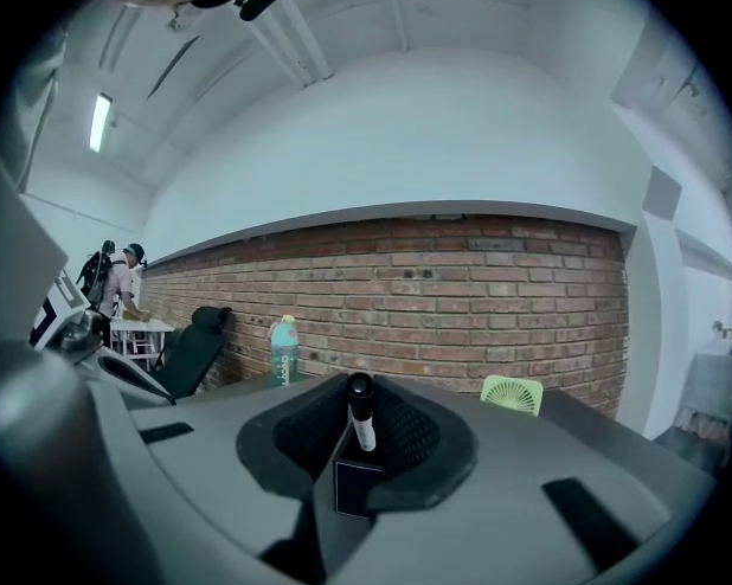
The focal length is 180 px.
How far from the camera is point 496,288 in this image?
0.58 m

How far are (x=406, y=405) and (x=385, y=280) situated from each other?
0.63 m

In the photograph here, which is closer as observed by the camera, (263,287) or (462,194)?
(462,194)

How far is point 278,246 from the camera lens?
87.2 centimetres

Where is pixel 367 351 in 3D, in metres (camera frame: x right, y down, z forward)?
(0.007, 0.230, 0.683)

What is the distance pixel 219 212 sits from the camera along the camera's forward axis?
879 millimetres

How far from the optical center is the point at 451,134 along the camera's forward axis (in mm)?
549

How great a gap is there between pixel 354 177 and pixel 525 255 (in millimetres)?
738

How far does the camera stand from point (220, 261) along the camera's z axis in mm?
1025

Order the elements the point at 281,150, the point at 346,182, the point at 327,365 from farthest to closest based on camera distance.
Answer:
the point at 281,150
the point at 327,365
the point at 346,182

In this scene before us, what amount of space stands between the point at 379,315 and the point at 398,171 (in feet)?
1.83

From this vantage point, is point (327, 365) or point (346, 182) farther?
point (327, 365)

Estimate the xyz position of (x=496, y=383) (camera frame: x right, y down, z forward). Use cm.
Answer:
(29.4, 20.4, 32.7)

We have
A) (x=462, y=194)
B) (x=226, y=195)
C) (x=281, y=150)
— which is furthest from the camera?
(x=226, y=195)

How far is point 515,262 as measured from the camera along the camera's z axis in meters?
0.56

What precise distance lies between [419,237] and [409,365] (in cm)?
49.6

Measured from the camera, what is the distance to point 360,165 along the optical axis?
637 millimetres

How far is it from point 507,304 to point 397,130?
84.4cm

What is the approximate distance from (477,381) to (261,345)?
99.5 centimetres

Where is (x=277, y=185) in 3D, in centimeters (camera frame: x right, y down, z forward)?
(-43.6, -53.1, 75.2)

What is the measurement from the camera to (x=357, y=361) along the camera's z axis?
68.9 cm

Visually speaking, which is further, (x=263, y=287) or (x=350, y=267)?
(x=263, y=287)

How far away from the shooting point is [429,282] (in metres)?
0.65
